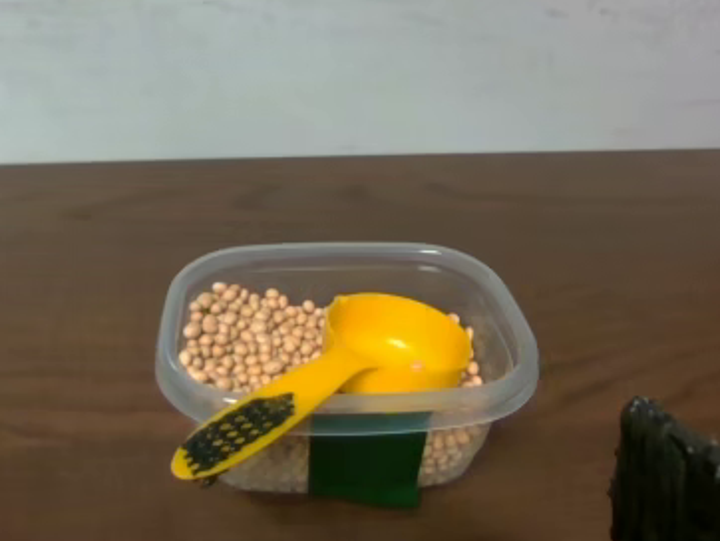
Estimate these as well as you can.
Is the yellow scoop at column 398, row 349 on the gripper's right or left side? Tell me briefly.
Should be right.

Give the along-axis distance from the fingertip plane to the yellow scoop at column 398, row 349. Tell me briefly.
About 0.157 m along the axis.

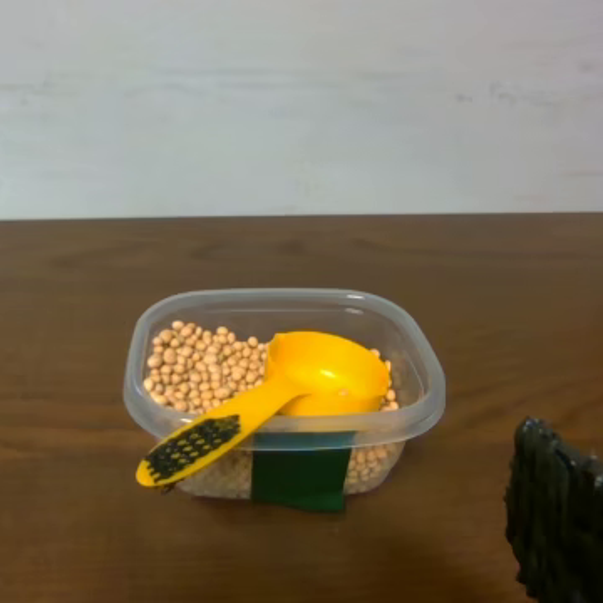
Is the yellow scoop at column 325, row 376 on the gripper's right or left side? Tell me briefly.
Should be right.

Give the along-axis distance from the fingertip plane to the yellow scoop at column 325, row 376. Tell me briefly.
About 0.158 m along the axis.

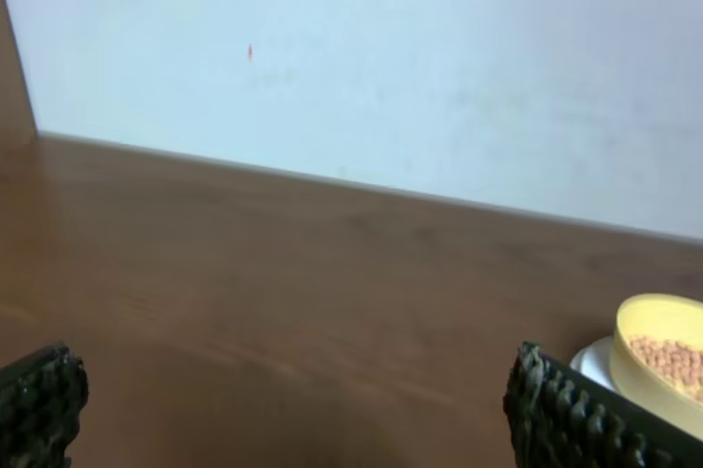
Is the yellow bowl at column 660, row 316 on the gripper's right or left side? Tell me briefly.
Should be right.

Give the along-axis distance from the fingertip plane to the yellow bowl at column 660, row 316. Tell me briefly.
About 0.217 m along the axis.

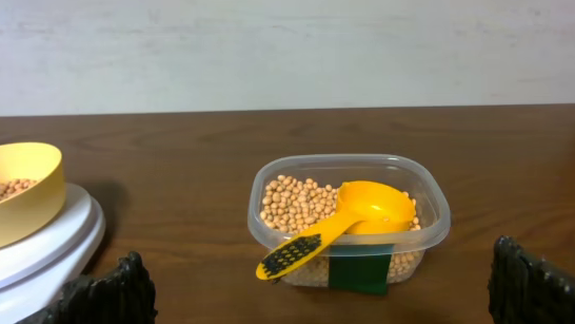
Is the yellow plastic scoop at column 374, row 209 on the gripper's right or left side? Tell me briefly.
Should be right.

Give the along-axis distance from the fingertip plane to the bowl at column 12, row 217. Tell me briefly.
About 0.147 m along the axis.

